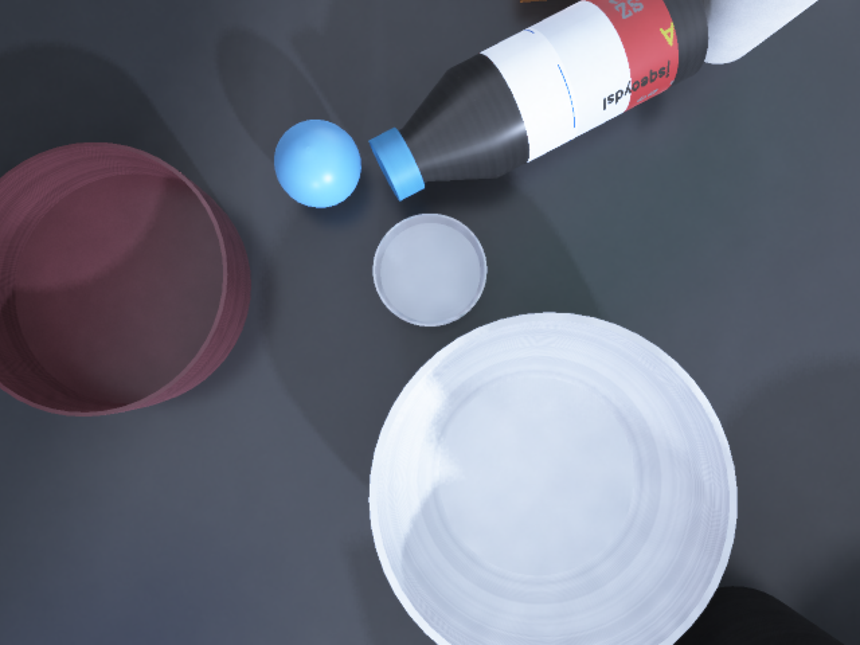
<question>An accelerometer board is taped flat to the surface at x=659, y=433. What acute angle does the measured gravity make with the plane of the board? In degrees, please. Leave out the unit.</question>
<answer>45</answer>
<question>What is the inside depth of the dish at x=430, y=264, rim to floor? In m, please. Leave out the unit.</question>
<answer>0.008</answer>
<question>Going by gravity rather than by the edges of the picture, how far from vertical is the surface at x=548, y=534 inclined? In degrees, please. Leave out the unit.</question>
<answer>90</answer>
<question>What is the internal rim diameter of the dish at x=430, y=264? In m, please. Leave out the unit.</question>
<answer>0.053</answer>
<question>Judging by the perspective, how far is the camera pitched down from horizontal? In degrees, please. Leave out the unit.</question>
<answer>86</answer>
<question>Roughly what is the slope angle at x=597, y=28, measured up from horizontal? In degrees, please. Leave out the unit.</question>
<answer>7</answer>
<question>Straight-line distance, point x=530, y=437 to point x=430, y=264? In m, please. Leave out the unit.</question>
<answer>0.097</answer>
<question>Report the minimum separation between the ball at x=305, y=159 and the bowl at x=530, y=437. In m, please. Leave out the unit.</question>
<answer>0.087</answer>
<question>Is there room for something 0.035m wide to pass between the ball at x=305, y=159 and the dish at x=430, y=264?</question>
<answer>No</answer>
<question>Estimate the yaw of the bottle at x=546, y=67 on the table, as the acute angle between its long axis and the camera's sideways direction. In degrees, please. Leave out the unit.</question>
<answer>28</answer>
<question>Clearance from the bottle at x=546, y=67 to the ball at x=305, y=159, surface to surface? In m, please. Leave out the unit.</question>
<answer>0.006</answer>
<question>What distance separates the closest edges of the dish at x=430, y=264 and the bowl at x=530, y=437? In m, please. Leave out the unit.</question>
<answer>0.019</answer>
